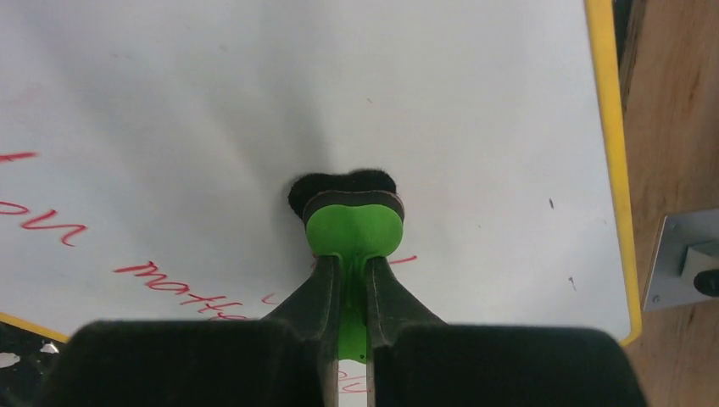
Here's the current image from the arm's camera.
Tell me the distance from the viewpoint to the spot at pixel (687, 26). Around 268 mm.
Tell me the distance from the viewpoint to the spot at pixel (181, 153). Around 121 mm.
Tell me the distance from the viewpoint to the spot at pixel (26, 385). Around 271 mm.
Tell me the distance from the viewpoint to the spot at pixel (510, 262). Around 176 mm.
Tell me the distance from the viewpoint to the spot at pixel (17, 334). Around 258 mm.
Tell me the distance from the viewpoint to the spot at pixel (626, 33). Around 271 mm.
